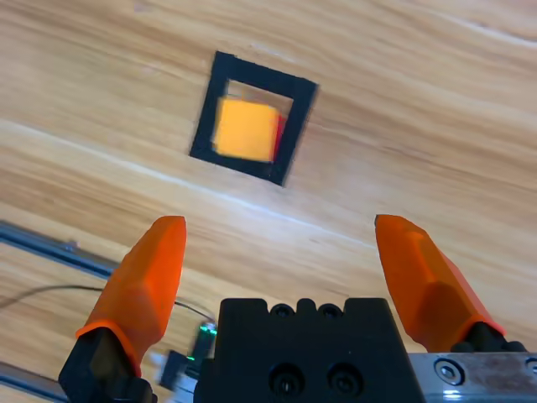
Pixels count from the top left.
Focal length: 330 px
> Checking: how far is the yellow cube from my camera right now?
About 24 cm.
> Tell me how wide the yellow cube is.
About 5 cm.
